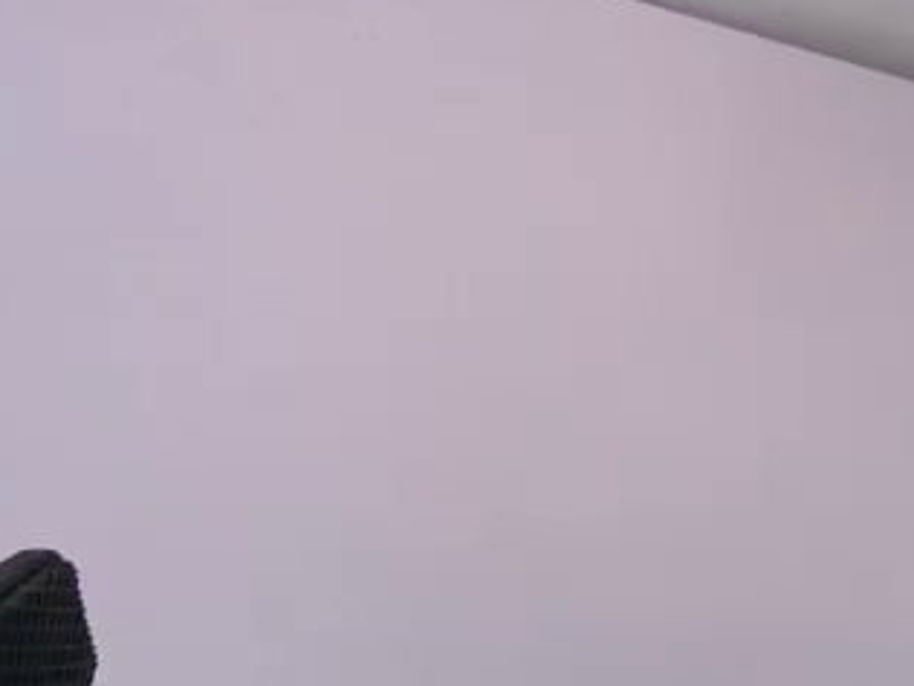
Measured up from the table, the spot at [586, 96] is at 0.0 inches.
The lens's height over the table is 13.5 inches.
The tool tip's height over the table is 9.7 inches.
